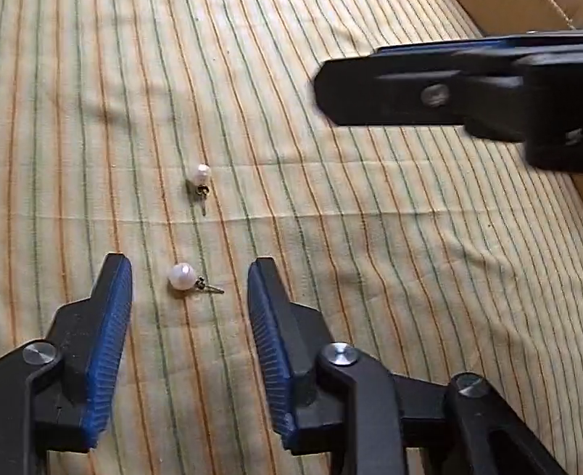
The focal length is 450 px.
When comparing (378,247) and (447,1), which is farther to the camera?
(447,1)

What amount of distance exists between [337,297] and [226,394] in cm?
5.2

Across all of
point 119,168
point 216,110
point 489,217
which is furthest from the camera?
point 489,217

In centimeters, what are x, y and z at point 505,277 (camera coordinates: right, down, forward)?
(10.0, 2.2, 19.2)

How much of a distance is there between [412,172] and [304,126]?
0.174 feet

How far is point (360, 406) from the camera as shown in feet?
0.236

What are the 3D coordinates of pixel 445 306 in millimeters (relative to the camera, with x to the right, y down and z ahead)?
(64, 29, 175)

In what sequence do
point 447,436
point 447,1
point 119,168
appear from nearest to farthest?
point 447,436 < point 119,168 < point 447,1

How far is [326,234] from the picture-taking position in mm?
168

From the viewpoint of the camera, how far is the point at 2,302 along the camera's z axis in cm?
11.8

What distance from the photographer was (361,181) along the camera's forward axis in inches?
7.19

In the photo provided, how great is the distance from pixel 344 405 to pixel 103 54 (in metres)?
0.165

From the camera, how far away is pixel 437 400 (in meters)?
0.078

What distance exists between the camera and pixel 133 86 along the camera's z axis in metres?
0.163

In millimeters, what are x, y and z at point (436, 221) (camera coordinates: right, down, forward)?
(64, -5, 189)

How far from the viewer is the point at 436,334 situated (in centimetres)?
16.9

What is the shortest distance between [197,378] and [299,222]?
0.067m

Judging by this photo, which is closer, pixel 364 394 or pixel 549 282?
pixel 364 394

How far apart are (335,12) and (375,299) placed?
0.156m

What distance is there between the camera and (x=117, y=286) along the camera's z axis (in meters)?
0.099

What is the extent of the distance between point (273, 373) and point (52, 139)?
0.390 feet

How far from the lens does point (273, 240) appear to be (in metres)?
0.160

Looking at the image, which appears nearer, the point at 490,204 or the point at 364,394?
the point at 364,394
